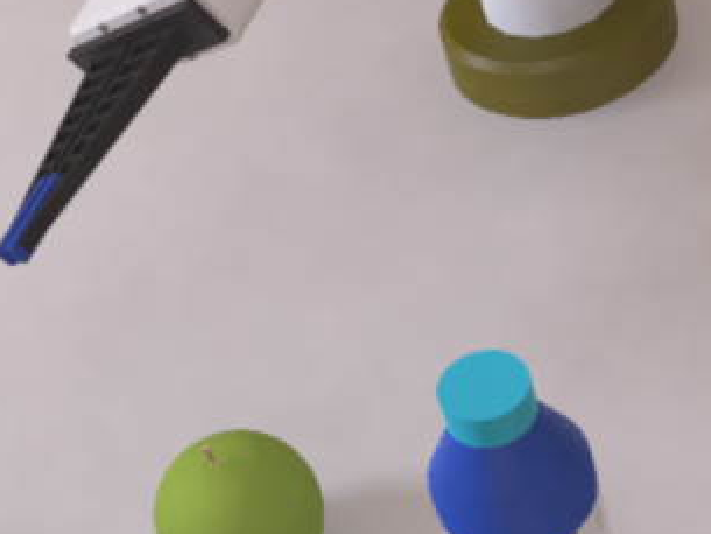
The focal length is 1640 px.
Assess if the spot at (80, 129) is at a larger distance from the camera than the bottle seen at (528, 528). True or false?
True.
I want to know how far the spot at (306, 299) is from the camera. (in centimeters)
77.2
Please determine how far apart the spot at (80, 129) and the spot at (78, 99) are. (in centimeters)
3.2
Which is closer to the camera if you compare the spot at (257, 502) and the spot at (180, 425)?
spot at (257, 502)
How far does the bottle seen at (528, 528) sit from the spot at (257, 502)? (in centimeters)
12.8
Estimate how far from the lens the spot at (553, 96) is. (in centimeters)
80.6
